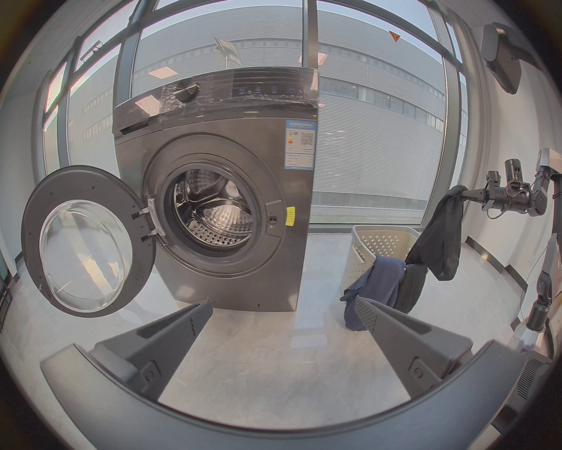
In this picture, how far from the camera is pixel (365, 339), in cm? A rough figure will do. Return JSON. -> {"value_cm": 50}
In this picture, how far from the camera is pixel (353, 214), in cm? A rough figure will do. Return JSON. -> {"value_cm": 133}
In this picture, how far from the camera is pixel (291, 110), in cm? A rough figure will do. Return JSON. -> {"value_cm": 28}
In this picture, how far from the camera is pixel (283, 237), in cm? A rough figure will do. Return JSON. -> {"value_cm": 43}
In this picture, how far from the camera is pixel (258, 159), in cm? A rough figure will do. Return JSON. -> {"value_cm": 34}
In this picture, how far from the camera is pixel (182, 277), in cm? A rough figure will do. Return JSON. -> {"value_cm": 53}
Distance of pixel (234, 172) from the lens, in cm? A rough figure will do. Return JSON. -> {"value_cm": 35}
